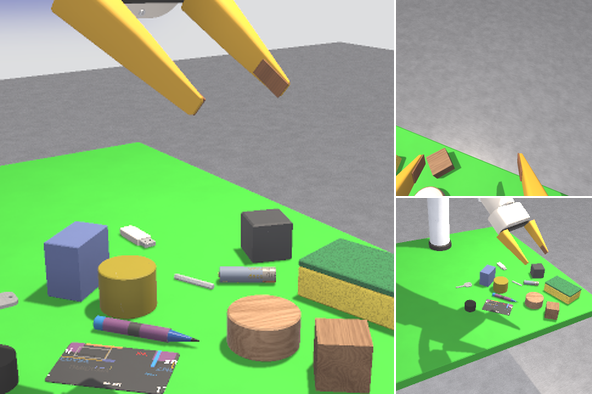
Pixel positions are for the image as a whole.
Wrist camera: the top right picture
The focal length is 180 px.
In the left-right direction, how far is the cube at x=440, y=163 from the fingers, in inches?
left 3.1 in
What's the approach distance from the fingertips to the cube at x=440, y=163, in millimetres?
124 mm
